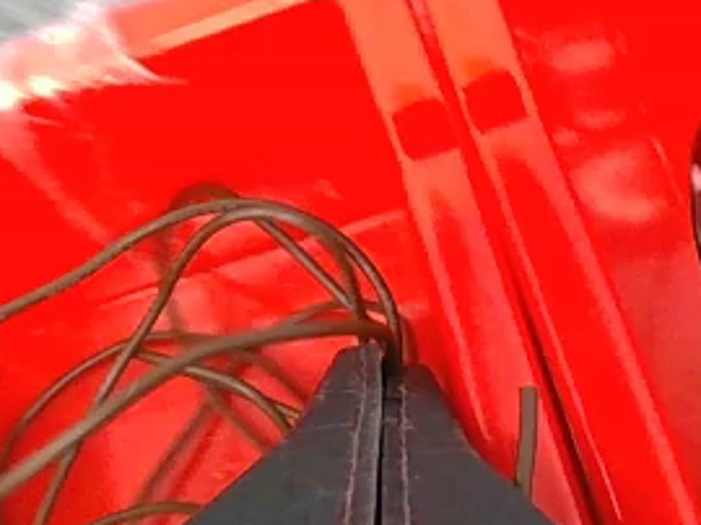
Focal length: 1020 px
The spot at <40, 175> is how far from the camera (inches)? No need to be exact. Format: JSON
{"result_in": 7}
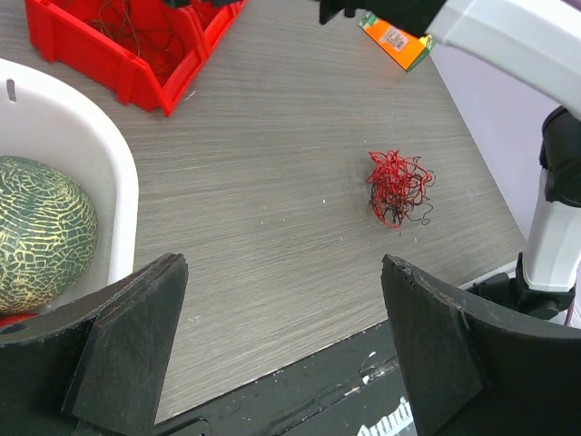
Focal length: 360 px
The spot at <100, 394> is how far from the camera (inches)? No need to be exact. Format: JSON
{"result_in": 3}
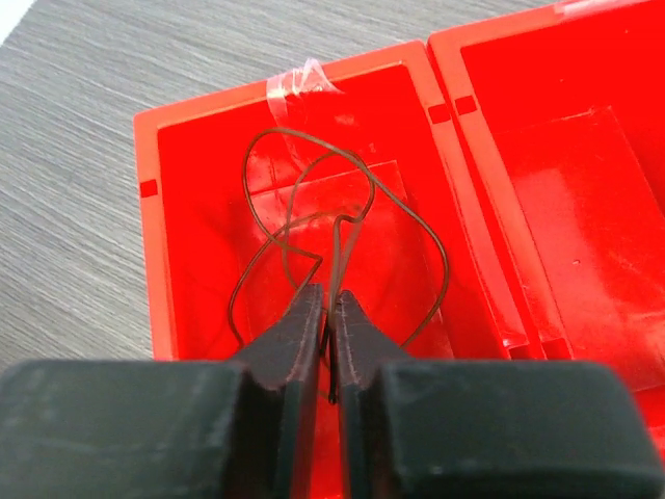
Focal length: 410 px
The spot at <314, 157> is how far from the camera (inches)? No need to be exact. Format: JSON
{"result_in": 8}
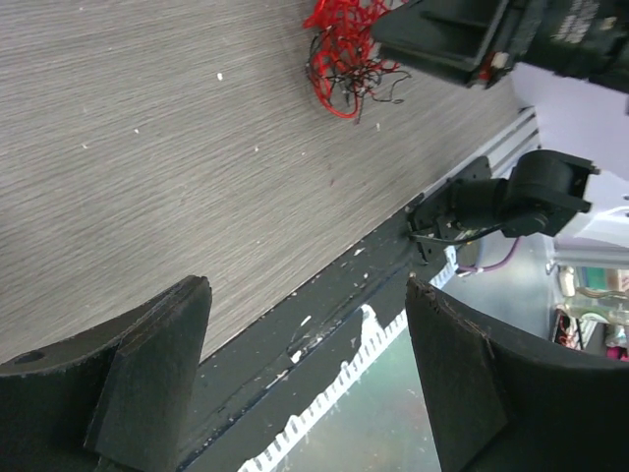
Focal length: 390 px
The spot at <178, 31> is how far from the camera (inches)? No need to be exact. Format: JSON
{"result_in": 11}
